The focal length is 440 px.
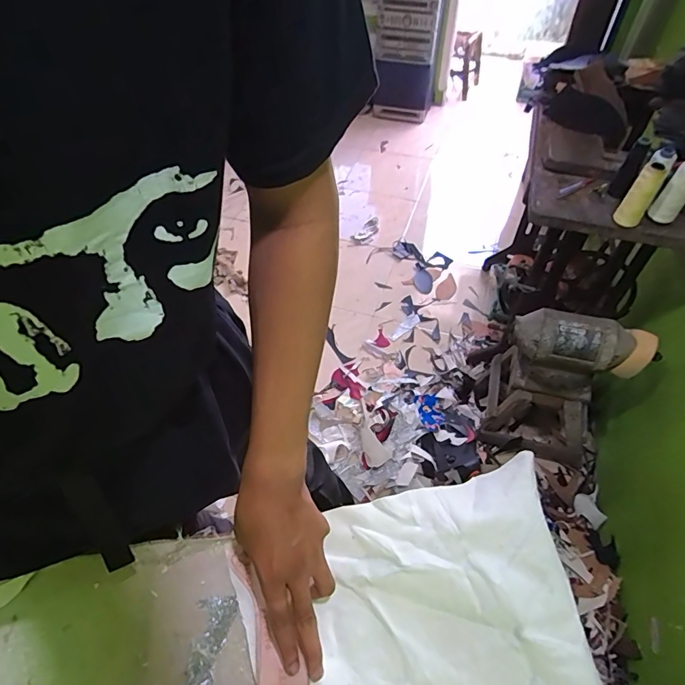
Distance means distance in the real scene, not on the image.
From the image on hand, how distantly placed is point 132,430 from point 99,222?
0.176 m

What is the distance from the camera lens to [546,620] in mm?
410

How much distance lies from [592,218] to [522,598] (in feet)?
2.377

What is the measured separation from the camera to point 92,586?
1.492 feet

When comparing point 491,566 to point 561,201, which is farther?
point 561,201

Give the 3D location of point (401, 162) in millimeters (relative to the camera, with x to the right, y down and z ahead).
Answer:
(341, -1030, 2546)

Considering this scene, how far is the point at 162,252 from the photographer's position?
264 mm

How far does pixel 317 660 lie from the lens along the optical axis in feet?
1.268

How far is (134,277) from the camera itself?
0.265m

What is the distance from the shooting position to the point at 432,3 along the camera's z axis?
2.226 metres

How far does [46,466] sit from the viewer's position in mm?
314

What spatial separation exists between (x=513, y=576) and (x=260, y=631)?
26.3 cm

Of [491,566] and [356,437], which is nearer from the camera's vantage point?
[491,566]

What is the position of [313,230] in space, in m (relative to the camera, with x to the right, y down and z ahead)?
(-0.022, -0.088, 0.350)

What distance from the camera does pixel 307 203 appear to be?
342 mm

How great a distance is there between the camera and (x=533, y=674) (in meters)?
0.388

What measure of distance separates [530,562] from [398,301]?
4.563ft

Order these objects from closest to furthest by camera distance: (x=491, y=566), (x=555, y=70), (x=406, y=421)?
(x=491, y=566) → (x=555, y=70) → (x=406, y=421)

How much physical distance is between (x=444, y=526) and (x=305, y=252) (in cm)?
33.9

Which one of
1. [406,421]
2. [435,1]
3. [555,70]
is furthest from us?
[435,1]

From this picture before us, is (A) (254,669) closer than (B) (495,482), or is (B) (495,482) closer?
(A) (254,669)

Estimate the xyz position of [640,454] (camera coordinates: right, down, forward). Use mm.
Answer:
(753, 283, 1083)

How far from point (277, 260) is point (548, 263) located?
1.045 m
